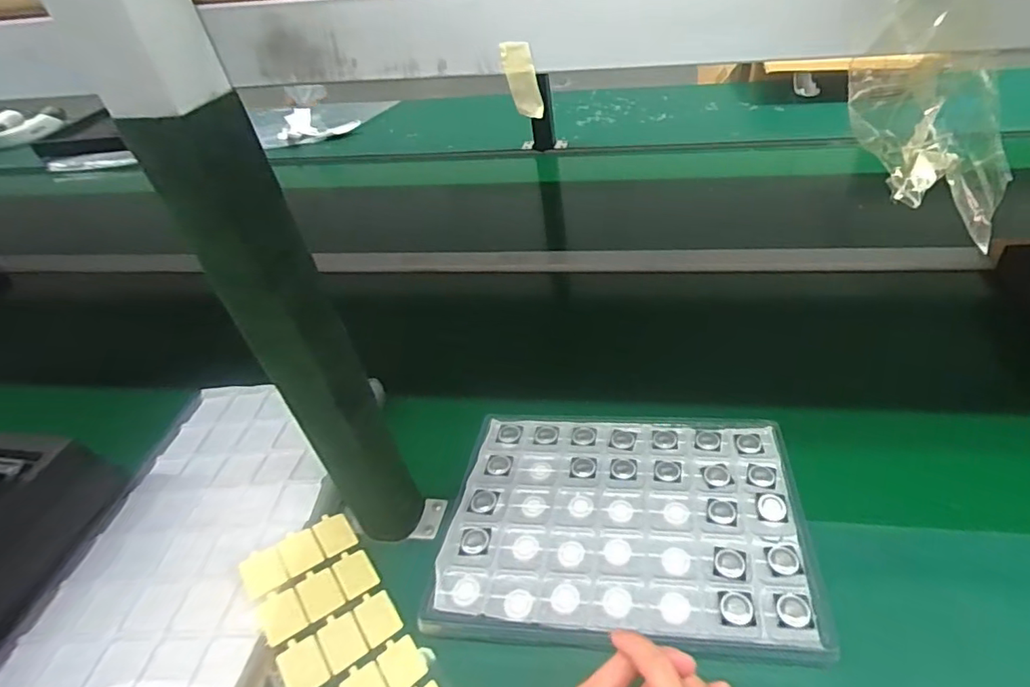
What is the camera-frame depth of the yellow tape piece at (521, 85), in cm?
27.3
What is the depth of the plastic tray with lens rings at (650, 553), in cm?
49.7
